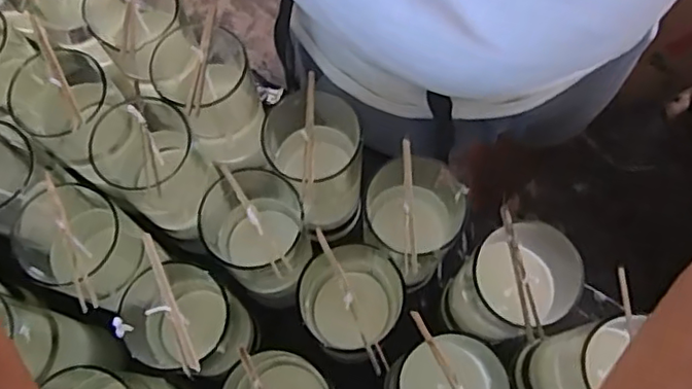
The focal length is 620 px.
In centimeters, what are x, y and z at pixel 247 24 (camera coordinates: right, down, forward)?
(-25.1, -43.6, 158.8)

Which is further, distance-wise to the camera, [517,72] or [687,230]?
[687,230]

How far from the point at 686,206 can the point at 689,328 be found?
1.351m

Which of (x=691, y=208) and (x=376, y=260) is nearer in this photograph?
(x=376, y=260)

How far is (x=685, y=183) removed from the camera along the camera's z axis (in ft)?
4.769

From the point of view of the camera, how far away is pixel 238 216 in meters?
0.494

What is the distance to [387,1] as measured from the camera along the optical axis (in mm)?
306

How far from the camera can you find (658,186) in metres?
1.462

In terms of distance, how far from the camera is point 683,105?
60.64 inches

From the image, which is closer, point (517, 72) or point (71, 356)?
point (517, 72)

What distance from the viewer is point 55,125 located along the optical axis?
0.514m

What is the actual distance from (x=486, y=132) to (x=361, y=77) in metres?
0.146

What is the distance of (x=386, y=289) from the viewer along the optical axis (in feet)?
1.540

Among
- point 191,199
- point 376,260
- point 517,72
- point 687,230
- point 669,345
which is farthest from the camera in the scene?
point 687,230

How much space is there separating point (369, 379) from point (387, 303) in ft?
0.349

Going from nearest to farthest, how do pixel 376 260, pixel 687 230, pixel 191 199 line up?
pixel 376 260, pixel 191 199, pixel 687 230

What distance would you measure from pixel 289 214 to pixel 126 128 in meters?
0.149

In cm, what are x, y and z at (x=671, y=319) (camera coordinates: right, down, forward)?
(13.7, 5.3, 26.2)

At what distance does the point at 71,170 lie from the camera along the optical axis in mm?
498

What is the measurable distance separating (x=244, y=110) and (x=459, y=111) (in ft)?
0.631

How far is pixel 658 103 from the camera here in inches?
60.12

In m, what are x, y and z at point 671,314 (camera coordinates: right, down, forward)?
(0.139, 0.051, 0.264)

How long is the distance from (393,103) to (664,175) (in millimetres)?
1149
